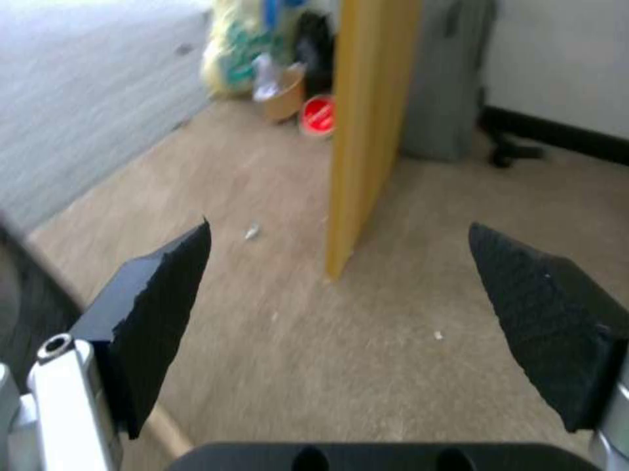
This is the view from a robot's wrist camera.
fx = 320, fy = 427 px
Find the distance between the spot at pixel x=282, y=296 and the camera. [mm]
The camera is 544 mm from the spot at pixel x=282, y=296.
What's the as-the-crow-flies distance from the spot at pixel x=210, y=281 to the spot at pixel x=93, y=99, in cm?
Just about 77.1 cm.
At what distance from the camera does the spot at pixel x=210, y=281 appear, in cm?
Roughly 55.9 cm.
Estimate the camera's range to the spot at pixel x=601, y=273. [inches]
I'd estimate 23.4 in.
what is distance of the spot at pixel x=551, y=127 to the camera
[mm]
Somewhere near 865 mm.
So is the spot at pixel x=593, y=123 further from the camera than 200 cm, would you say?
no
